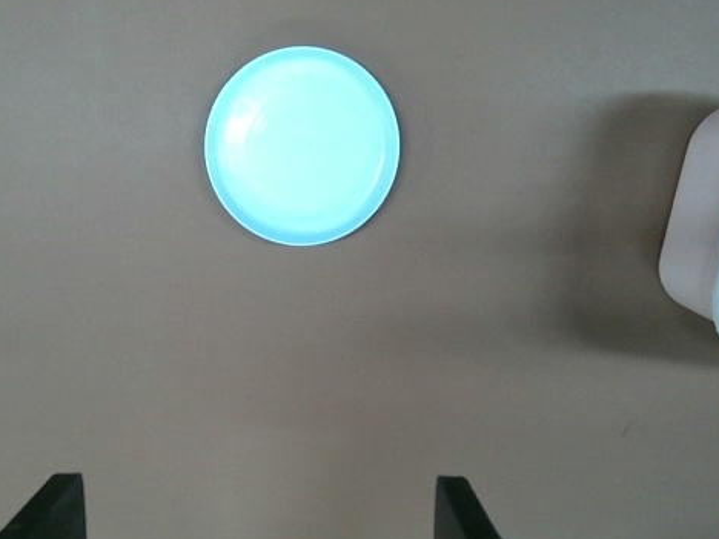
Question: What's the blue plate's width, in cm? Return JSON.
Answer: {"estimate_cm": 18.3}

